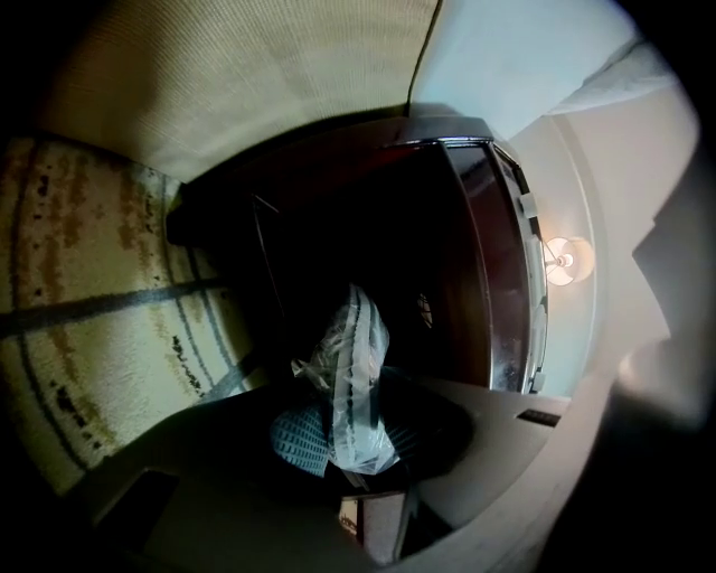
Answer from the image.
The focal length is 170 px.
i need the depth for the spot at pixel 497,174 11.6 cm
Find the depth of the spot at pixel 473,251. 13.0 cm
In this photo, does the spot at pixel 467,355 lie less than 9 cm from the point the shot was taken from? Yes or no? No
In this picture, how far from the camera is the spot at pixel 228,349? 17.8 cm
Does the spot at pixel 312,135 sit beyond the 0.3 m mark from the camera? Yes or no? No
